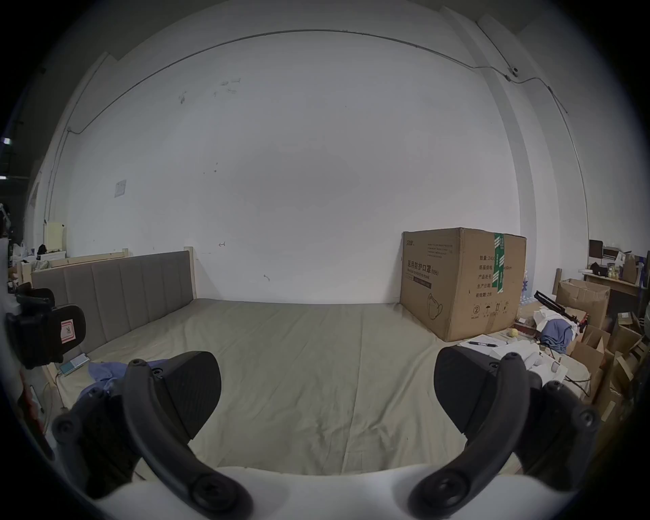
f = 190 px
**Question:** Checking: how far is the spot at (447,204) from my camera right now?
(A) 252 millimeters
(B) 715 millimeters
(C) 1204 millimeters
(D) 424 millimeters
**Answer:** C

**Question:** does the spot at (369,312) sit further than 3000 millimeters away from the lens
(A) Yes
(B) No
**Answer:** B

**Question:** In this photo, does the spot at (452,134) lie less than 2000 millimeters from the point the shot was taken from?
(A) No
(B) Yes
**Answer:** B

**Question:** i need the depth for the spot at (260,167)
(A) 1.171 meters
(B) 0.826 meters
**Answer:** A

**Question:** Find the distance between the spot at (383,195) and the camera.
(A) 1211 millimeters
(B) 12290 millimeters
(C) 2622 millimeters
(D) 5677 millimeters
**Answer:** A

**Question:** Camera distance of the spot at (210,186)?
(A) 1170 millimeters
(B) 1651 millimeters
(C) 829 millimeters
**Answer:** A

